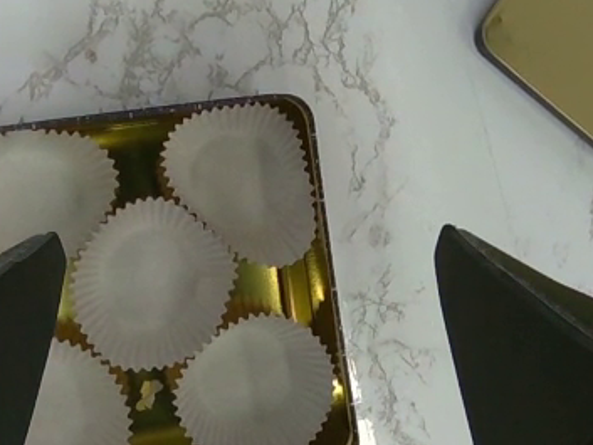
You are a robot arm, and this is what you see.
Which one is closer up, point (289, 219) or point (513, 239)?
Point (289, 219)
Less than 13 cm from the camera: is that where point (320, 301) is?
No
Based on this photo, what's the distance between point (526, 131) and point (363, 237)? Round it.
Approximately 12 cm
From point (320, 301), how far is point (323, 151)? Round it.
Approximately 8 cm
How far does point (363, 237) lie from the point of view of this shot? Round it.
Approximately 36 cm
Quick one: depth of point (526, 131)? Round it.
Approximately 38 cm
